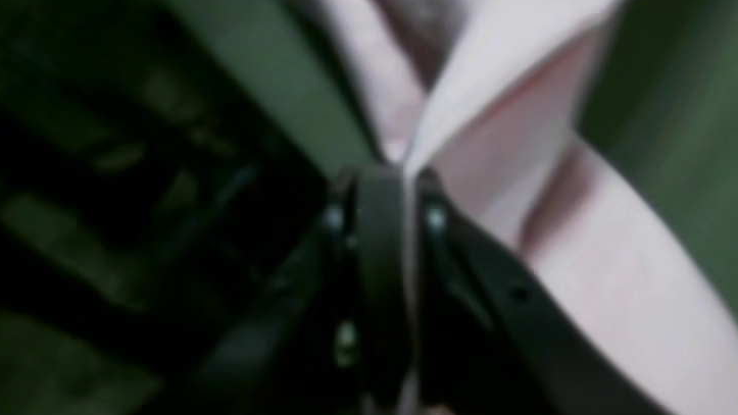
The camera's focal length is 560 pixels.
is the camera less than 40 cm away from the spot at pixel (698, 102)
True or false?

True.

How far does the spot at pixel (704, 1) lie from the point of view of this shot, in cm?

17.9 cm, roughly.

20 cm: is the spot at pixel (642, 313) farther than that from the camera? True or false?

False.

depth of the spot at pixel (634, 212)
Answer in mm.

Close to 155 mm.

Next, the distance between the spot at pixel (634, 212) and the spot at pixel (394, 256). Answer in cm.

The distance is about 9.2 cm.

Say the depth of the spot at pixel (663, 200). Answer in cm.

Maybe 16.0 cm.

